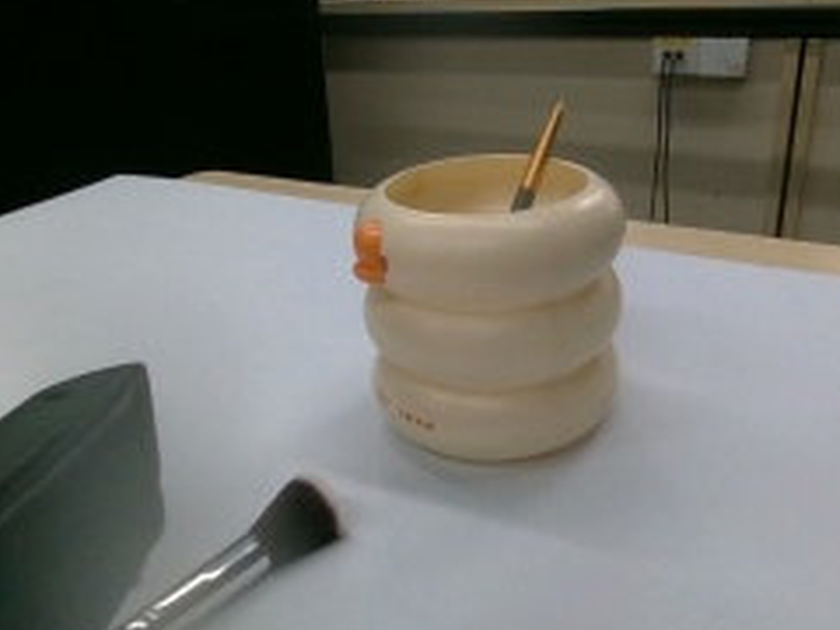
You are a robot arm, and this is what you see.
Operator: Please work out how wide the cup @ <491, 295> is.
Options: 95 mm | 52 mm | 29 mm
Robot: 95 mm
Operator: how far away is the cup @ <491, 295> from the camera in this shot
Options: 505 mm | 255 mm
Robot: 255 mm
